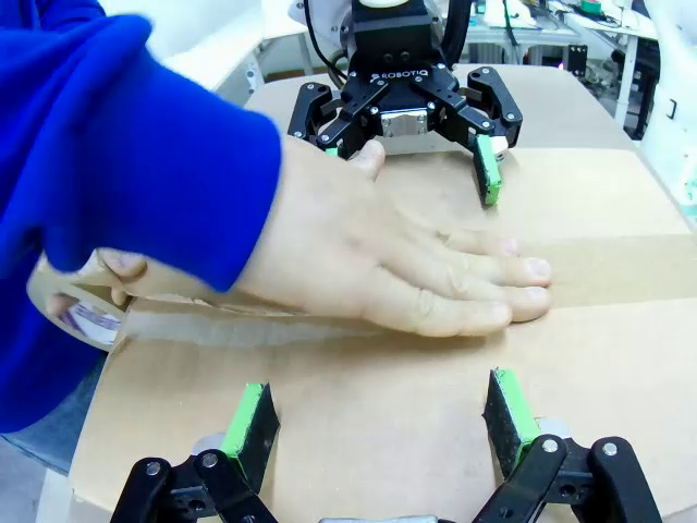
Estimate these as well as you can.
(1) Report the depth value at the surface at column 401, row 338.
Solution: 0.166 meters
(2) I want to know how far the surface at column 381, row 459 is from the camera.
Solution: 0.128 meters
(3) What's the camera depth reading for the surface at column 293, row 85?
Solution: 0.655 meters
